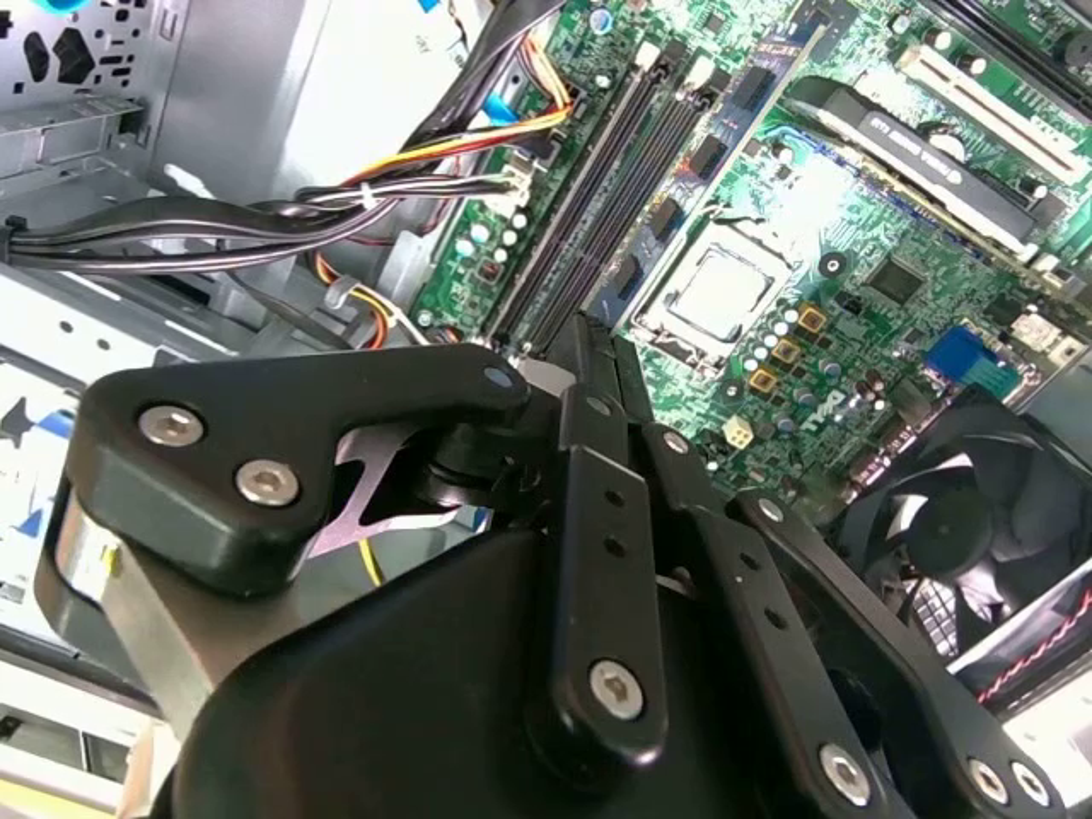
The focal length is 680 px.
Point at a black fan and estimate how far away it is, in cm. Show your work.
Pixel: (980, 511)
Opposite edges: (922, 579), (1057, 444)
Size in the image = √((1057 − 922)² + (579 − 444)²) = 191 px
Actual size ≈ 6.7 cm
Distance from the camera = focal length × actual size / size in the image = 680 × 6.7 / 191 = 23.9 cm
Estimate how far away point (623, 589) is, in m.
0.076
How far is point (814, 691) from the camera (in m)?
0.075
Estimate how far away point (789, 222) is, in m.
0.294
